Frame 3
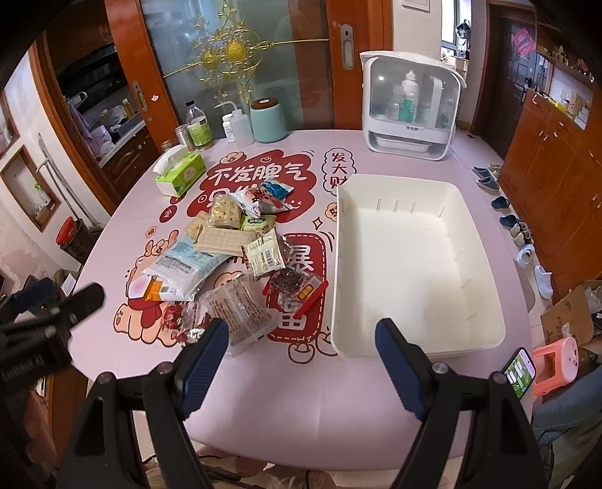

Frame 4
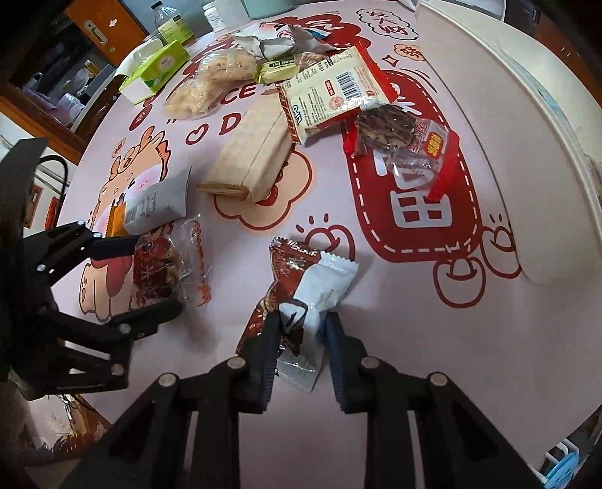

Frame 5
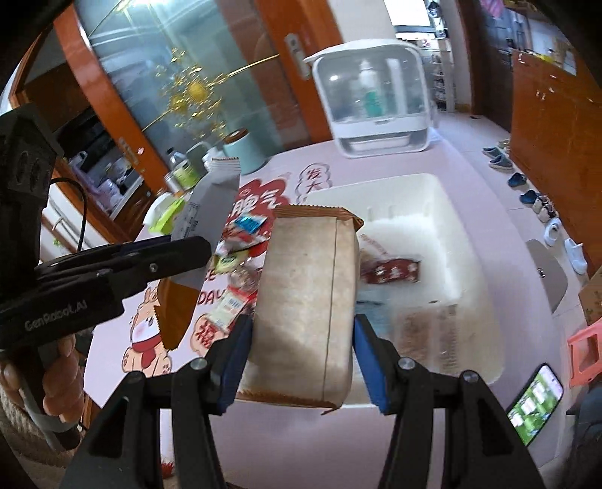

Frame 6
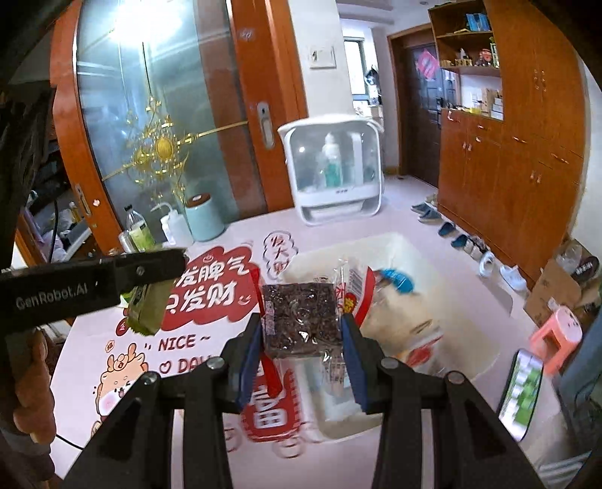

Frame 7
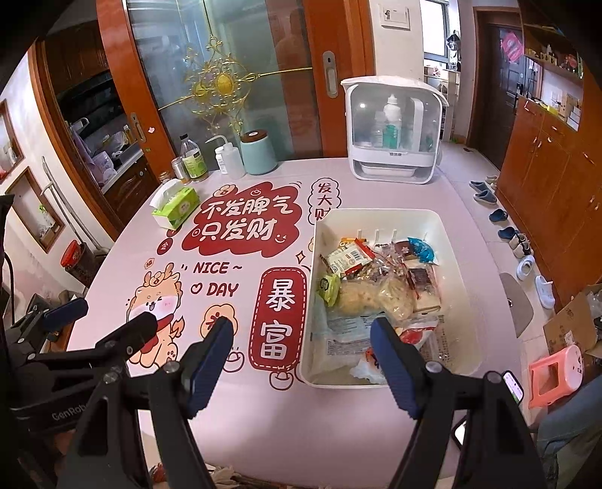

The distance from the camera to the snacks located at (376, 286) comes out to 37 cm.
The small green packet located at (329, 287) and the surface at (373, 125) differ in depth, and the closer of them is the small green packet located at (329, 287).
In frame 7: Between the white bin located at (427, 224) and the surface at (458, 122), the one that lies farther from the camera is the surface at (458, 122).
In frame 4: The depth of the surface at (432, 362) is 11 cm.
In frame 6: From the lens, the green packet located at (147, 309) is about 12 cm away.
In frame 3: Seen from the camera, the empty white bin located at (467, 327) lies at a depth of 29 cm.
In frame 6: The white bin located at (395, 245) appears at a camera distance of 43 cm.
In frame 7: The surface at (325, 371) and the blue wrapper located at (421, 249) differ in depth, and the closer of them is the surface at (325, 371).
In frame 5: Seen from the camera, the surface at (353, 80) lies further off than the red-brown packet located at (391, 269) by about 9 cm.
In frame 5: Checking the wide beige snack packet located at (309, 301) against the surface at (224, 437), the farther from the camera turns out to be the surface at (224, 437).
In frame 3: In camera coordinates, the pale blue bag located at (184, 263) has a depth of 38 cm.
